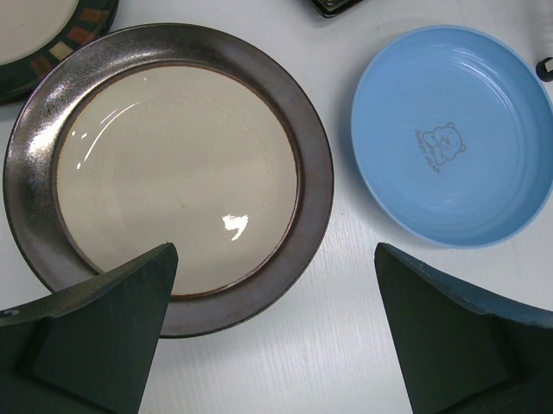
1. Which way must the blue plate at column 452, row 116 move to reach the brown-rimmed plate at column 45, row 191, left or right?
Left
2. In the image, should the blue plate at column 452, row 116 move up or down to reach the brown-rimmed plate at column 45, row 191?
Down
